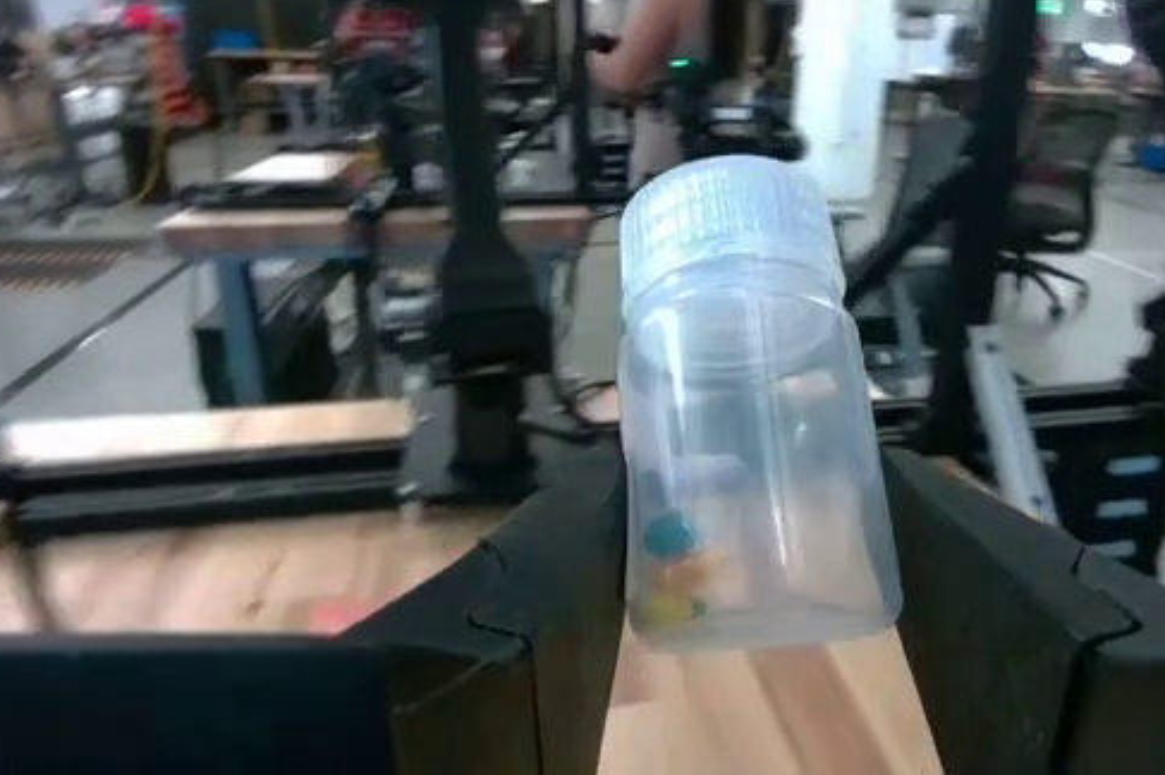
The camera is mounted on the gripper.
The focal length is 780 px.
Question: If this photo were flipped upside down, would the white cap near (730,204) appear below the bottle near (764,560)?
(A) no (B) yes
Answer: (B)

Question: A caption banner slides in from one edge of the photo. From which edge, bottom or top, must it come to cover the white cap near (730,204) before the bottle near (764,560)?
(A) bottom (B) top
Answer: (B)

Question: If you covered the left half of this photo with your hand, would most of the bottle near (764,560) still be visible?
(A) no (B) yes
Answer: (B)

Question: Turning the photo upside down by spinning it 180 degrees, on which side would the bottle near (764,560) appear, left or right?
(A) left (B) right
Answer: (A)

